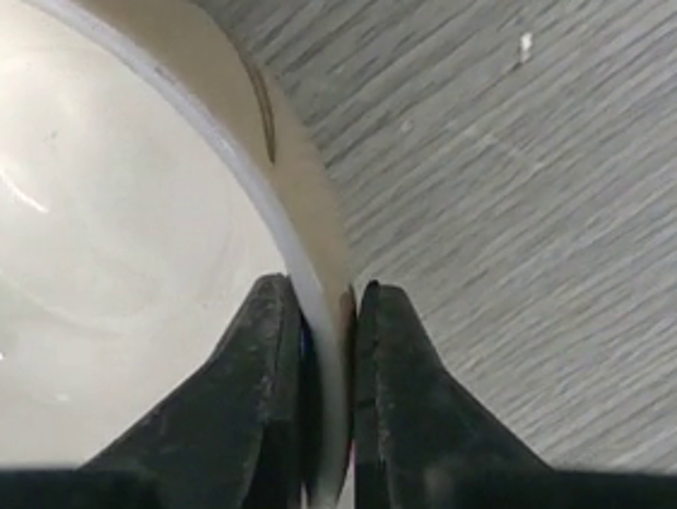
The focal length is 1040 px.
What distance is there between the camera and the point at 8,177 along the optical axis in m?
0.176

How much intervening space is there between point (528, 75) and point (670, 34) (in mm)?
26

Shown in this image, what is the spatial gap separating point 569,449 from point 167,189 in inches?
4.14

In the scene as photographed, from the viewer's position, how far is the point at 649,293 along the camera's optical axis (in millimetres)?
205

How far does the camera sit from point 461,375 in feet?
0.706

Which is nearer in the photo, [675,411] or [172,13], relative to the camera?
[172,13]

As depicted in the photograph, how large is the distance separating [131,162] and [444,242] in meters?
0.063

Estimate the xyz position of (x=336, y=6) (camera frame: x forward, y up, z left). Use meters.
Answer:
(0.182, 0.044, 0.000)

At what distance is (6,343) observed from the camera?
0.182 m

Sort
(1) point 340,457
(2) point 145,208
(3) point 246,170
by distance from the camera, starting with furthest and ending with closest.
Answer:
(2) point 145,208, (3) point 246,170, (1) point 340,457

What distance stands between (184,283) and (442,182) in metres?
0.053

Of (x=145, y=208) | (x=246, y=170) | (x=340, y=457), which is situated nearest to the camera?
(x=340, y=457)

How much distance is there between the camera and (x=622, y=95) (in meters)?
0.187

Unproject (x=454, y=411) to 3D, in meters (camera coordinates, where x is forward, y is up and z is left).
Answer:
(0.098, -0.014, -0.011)

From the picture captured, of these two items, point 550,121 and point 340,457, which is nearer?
point 340,457

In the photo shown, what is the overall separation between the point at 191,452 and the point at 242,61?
0.200 feet

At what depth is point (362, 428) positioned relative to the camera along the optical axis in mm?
97

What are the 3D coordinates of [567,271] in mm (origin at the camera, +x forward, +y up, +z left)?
(204, -3, -45)

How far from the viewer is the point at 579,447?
0.222 metres

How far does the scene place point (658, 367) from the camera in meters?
0.213

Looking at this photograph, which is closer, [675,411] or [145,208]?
[145,208]

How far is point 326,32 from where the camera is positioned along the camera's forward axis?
7.24 inches

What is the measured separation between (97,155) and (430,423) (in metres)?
0.097
